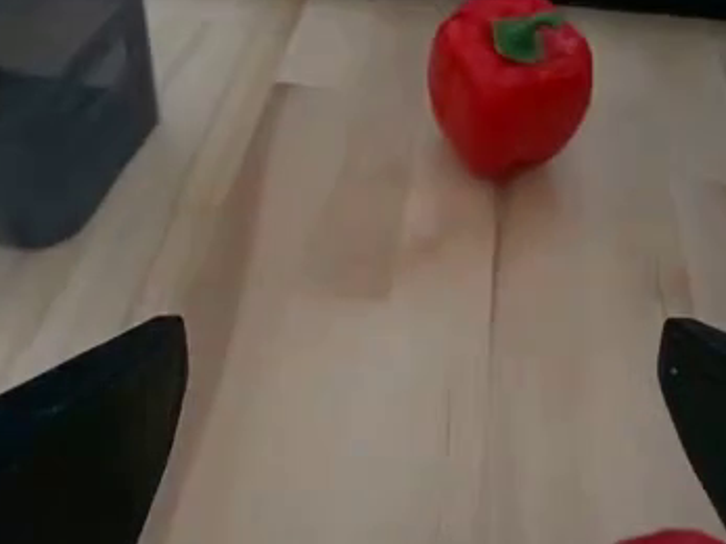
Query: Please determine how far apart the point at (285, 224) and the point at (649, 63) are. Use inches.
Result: 10.1 inches
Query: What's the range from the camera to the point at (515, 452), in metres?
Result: 0.267 metres
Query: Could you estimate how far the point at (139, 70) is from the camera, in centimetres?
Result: 35.3 centimetres
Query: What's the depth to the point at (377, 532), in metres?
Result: 0.250 metres
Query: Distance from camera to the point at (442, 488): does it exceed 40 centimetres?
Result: nope
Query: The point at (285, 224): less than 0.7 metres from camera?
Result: yep
